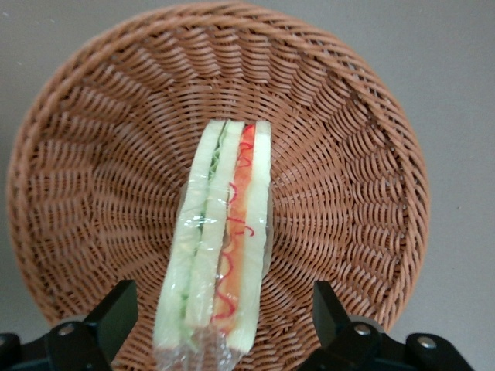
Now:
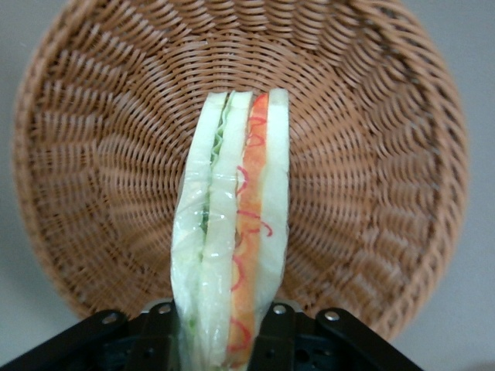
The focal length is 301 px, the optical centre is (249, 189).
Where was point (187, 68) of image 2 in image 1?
[191, 109]
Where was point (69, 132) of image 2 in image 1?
[68, 159]
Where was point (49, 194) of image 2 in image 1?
[42, 219]
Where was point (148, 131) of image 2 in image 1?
[148, 163]
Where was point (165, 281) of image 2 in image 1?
[150, 305]
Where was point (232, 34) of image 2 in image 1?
[235, 82]
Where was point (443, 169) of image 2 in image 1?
[409, 223]
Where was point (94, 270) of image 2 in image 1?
[83, 294]
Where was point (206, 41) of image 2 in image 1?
[210, 86]
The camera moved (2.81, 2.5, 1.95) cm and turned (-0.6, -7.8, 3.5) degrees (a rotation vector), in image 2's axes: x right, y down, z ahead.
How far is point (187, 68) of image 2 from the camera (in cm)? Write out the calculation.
In image 1: (191, 109)
Lens distortion: small
Corrected for the turn = (191, 109) rotated by (0.6, 7.8, -3.5) degrees = (228, 109)
Parallax in x = 228 − 187 = 41 px
Pixels from centre = 228 − 249 = -21 px
Depth = (focal length × move right − pixels from centre × move ahead) ÷ parallax = (301 × 2.81 − (-21) × 1.95) ÷ 41 = (845.81 − (-40.95)) ÷ 41 = 886.76 ÷ 41 = 21.6 cm
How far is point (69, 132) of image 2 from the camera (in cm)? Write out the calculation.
In image 1: (68, 159)
Lens distortion: small
Corrected for the turn = (68, 159) rotated by (0.6, 7.8, -3.5) degrees = (118, 167)
Parallax in x = 118 − 69 = 49 px
Pixels from centre = 118 − 249 = -131 px
Depth = (focal length × move right − pixels from centre × move ahead) ÷ parallax = (301 × 2.81 − (-131) × 1.95) ÷ 49 = (845.81 − (-255.45)) ÷ 49 = 1101.26 ÷ 49 = 22.5 cm
